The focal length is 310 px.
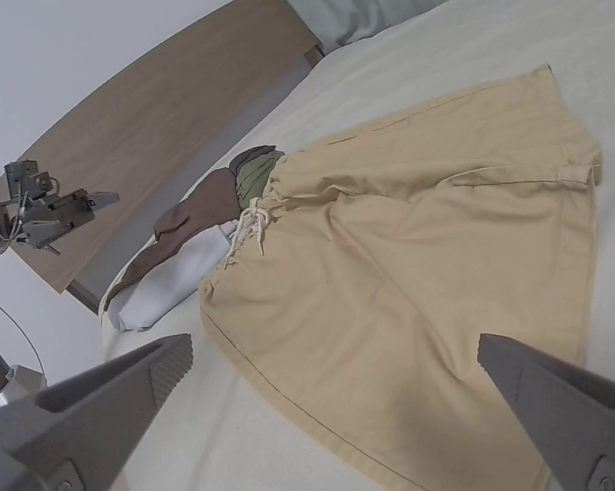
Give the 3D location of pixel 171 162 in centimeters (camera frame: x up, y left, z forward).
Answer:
(28.0, 48.8, 102.4)

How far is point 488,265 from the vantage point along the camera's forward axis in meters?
0.198

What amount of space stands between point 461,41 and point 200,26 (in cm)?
103.1

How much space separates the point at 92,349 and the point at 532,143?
50.39 inches

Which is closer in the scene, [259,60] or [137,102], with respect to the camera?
[137,102]

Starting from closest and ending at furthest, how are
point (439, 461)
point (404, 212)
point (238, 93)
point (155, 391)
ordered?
point (155, 391), point (439, 461), point (404, 212), point (238, 93)

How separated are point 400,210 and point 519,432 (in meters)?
0.198

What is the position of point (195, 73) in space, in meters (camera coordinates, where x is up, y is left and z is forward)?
(0.645, 0.448, 1.034)

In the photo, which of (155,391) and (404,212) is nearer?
(155,391)

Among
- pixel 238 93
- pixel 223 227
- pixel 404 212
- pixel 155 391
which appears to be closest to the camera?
pixel 155 391

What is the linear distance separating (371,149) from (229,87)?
0.969m

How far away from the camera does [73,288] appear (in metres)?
0.892

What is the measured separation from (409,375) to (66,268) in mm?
1067

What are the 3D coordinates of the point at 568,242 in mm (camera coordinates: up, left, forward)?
(-5, -177, 169)

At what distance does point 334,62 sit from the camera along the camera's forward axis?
1087mm

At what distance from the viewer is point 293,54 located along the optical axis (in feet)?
4.093

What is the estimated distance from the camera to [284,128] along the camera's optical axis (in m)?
0.816

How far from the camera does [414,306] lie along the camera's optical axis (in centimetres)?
22.2

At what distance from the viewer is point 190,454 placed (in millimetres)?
281

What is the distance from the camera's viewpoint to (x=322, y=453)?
8.17 inches

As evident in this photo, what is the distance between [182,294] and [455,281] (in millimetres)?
451

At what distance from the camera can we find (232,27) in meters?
1.080

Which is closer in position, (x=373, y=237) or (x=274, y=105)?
(x=373, y=237)
